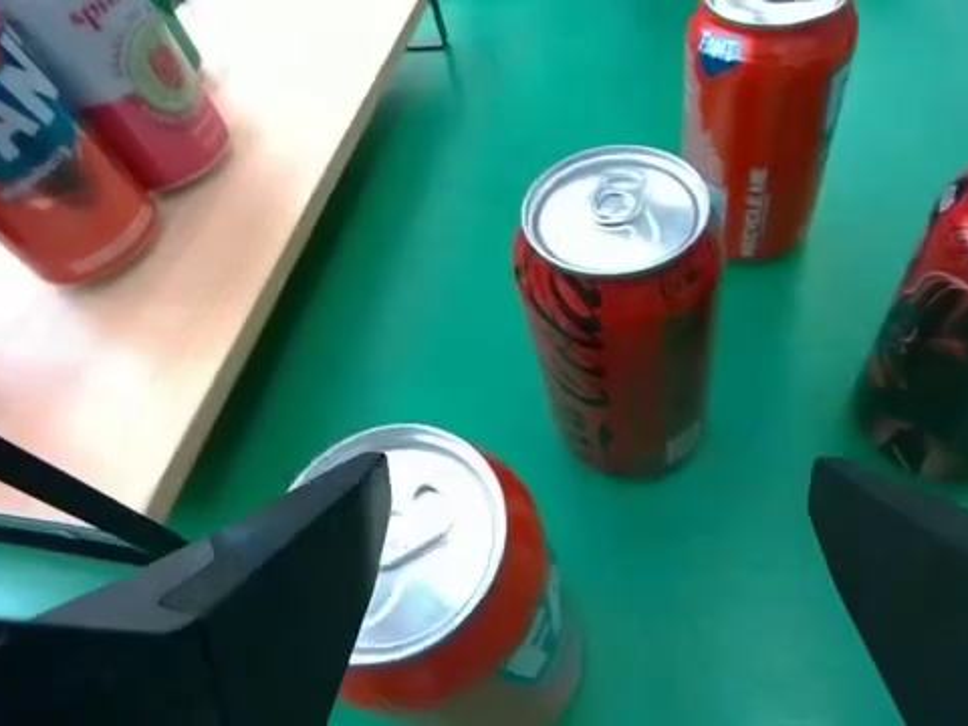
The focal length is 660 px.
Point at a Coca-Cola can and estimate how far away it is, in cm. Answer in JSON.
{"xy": [622, 303], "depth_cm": 17.9}
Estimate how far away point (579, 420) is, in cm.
23.8
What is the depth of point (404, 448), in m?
0.15
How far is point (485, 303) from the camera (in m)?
0.34
